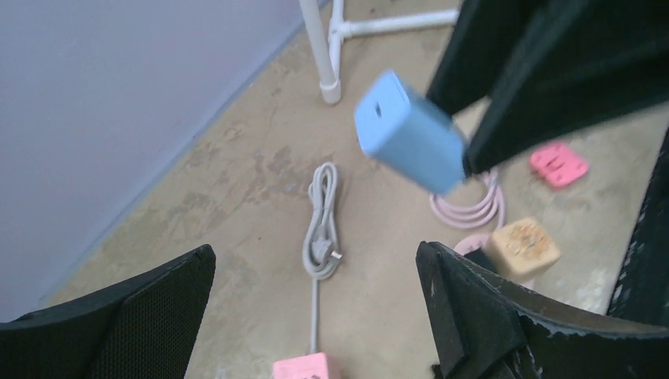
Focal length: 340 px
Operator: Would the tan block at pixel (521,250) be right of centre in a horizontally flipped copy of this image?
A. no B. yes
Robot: A. no
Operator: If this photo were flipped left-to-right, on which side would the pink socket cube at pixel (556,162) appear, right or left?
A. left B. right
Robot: A. left
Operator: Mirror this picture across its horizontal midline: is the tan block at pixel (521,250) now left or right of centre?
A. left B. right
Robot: B. right
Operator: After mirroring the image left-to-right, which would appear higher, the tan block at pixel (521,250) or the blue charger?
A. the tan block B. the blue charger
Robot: B. the blue charger
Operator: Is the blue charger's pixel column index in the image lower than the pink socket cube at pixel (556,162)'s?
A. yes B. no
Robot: A. yes
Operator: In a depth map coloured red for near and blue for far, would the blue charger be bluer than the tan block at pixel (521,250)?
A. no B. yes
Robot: A. no
